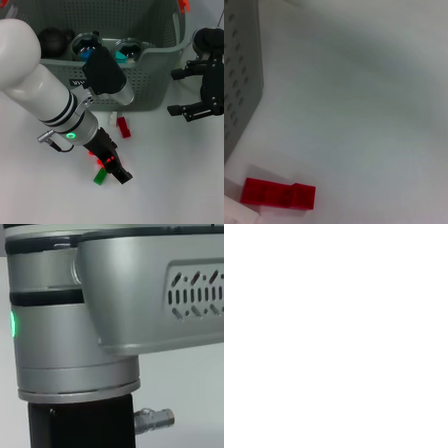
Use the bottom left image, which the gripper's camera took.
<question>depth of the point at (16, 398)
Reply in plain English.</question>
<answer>Looks like 55.3 cm.</answer>
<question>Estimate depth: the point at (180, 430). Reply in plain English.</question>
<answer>51.7 cm or so.</answer>
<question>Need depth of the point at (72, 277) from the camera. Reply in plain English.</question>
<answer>The camera is 24.1 cm from the point at (72, 277).</answer>
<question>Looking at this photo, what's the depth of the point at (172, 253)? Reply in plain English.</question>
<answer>I'd estimate 22.4 cm.</answer>
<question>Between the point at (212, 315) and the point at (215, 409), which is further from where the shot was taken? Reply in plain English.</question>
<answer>The point at (215, 409) is further.</answer>
